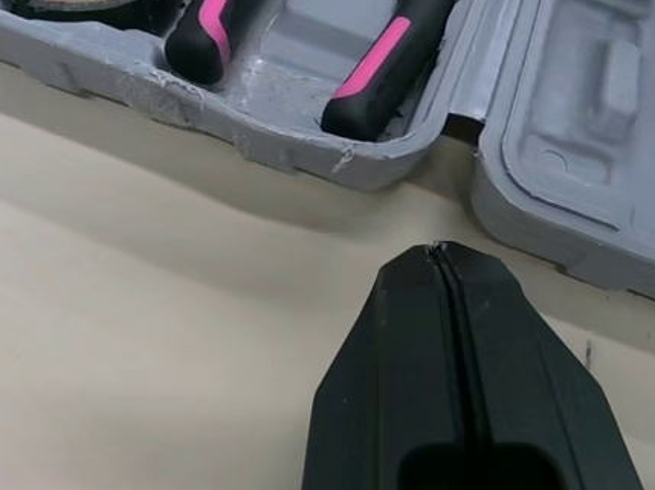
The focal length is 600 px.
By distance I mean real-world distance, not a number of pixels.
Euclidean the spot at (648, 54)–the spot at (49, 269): 152 mm.
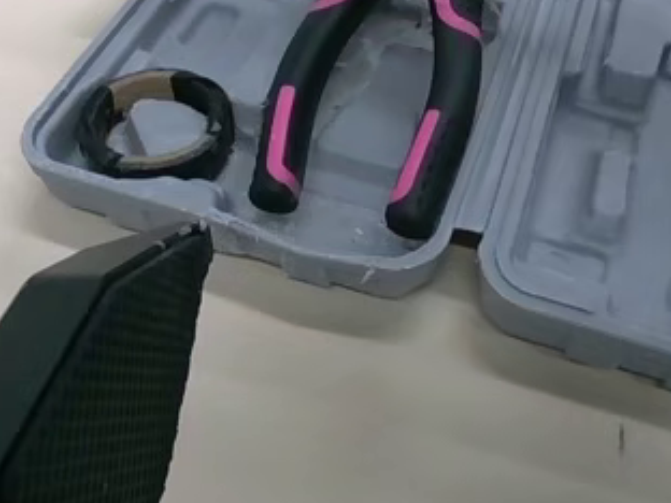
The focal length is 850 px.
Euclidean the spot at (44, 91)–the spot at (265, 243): 104 mm.
